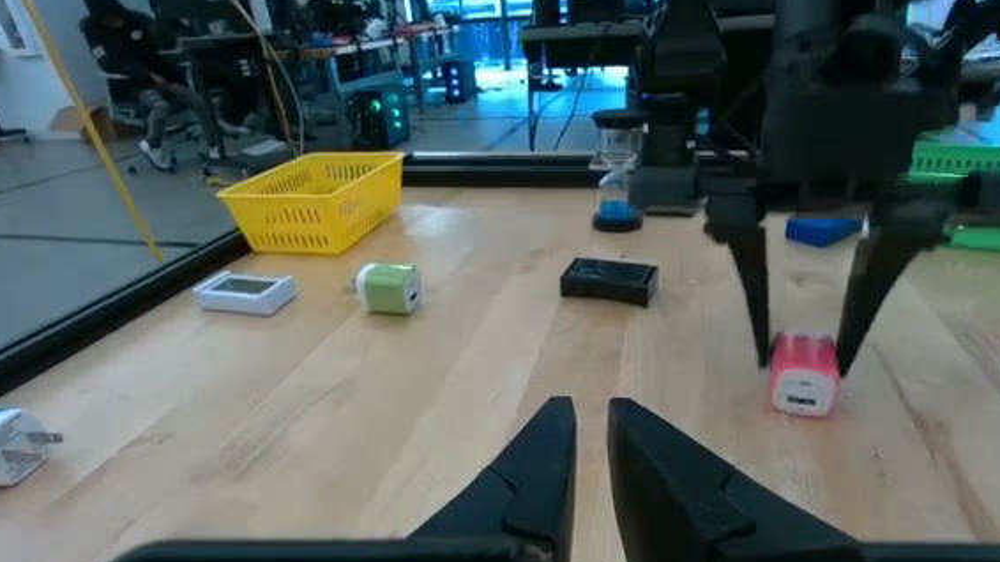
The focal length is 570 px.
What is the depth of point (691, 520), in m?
0.06
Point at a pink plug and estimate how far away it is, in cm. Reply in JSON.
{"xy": [803, 364], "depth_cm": 26.2}
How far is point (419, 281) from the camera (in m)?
0.40
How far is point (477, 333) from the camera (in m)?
0.36
